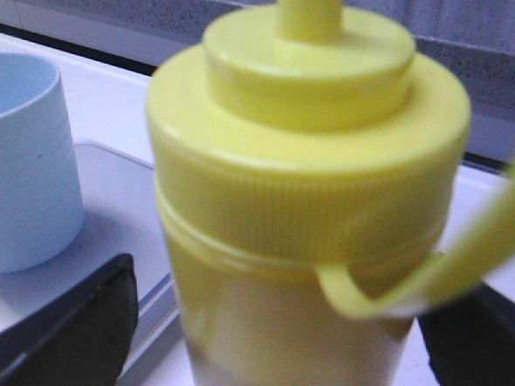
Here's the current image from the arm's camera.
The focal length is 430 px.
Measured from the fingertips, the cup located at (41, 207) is 0.128m away.
